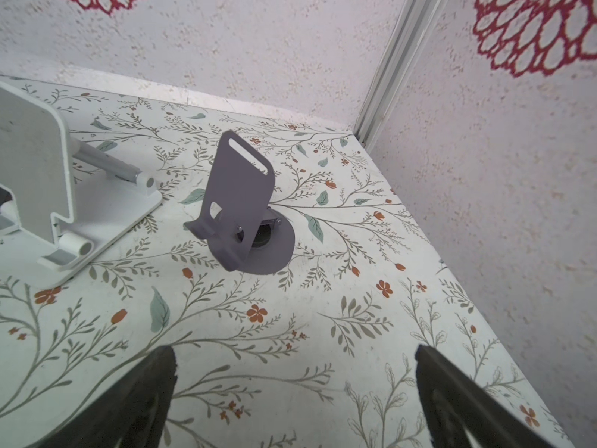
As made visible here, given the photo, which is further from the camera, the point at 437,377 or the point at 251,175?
the point at 251,175

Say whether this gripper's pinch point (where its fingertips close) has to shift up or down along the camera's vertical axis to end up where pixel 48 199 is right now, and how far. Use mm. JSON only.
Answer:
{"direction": "up", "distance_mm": 62}

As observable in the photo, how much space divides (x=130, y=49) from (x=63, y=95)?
11.3 centimetres

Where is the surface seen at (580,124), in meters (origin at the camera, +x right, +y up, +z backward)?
(0.270, 0.090, -0.239)

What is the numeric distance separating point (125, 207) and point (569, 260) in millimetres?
418

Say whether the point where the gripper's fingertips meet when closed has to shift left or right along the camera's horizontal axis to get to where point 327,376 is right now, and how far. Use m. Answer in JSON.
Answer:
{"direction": "right", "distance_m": 0.022}

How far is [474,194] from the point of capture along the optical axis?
32.9 centimetres

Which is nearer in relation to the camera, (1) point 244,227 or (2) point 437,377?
(2) point 437,377

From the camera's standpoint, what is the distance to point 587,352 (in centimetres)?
23.2

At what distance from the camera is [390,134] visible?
0.47 m

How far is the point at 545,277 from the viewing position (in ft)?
0.86

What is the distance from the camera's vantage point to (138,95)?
1.292ft

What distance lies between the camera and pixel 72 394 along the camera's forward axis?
0.452ft

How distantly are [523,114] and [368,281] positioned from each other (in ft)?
0.83

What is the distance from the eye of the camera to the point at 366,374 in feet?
0.62

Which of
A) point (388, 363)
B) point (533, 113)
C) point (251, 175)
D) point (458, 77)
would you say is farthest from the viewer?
point (458, 77)

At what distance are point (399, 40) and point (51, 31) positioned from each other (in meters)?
0.51

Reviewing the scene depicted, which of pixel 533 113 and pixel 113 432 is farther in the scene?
pixel 533 113

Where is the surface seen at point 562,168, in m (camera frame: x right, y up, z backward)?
(0.265, 0.052, -0.251)

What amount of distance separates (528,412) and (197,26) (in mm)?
553

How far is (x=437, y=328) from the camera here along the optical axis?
233 millimetres

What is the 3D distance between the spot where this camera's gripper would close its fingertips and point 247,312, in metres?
0.11

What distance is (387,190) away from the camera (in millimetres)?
372

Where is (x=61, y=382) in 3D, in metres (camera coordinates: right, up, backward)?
(-0.132, -0.082, -0.140)

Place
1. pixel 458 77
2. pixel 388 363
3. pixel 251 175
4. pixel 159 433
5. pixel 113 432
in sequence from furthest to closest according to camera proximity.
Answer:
pixel 458 77 → pixel 388 363 → pixel 251 175 → pixel 159 433 → pixel 113 432

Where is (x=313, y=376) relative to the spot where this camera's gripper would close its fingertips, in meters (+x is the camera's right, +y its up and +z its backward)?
(0.012, -0.052, -0.082)

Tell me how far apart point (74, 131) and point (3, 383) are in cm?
24.3
